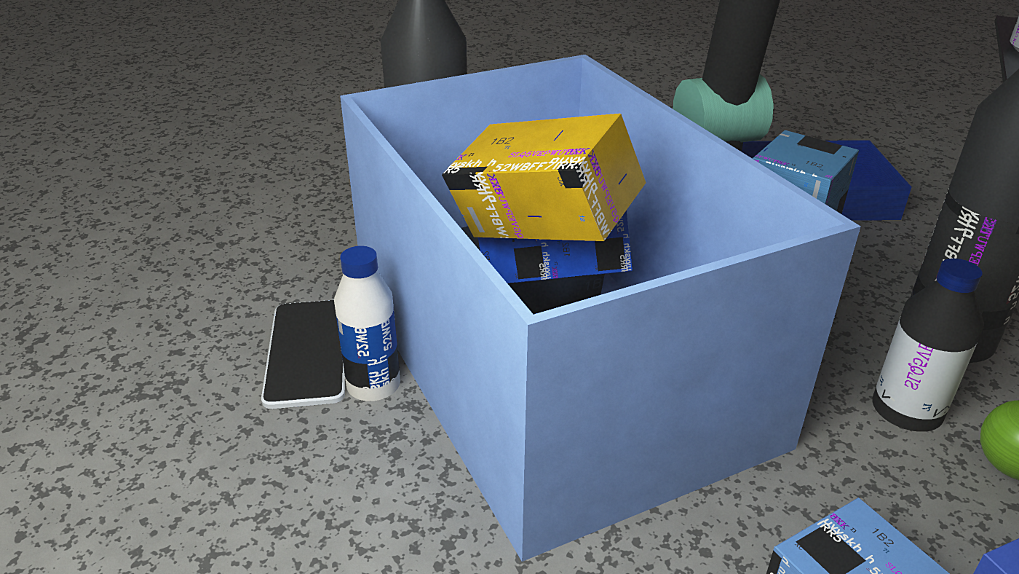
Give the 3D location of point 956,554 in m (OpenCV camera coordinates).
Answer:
(0.333, 0.199, 0.617)

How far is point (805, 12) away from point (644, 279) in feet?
3.688

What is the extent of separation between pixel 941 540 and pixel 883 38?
47.82 inches

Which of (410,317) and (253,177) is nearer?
(410,317)

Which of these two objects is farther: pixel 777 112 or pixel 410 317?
pixel 777 112

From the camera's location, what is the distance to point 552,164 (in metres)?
0.608

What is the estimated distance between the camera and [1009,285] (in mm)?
745

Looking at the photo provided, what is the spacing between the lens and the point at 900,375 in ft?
2.310

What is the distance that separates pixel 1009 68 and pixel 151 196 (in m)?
1.004

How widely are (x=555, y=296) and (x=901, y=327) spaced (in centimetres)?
32.1

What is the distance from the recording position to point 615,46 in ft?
4.999

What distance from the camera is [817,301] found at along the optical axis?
23.66 inches

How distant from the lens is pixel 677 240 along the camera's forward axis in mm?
772

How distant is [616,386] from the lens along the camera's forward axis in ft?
1.803

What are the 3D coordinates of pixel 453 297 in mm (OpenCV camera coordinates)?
(-40, 8, 599)

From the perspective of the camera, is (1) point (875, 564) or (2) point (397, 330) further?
(2) point (397, 330)

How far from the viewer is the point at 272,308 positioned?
0.861m
